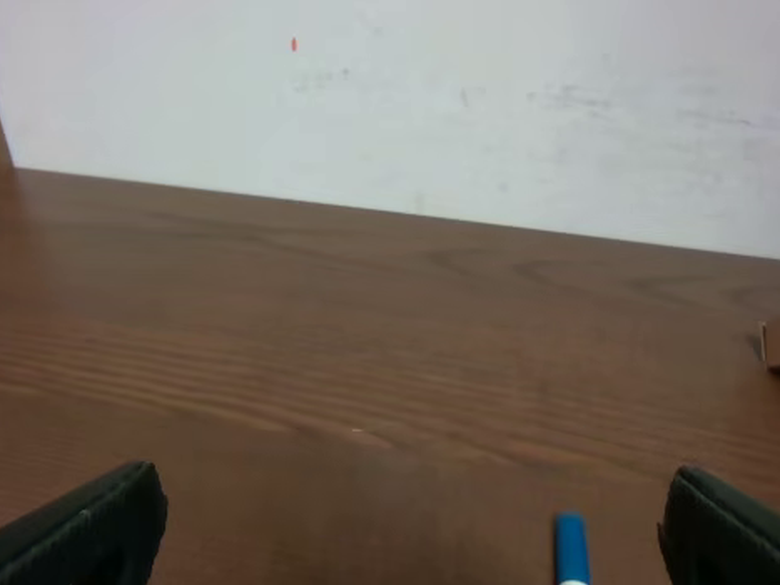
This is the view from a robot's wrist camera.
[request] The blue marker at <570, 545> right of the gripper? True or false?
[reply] True.
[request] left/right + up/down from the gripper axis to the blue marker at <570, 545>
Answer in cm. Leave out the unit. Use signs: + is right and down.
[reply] 8.0, 15.3
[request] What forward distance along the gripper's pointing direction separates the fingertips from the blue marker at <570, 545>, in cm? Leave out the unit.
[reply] 11.6
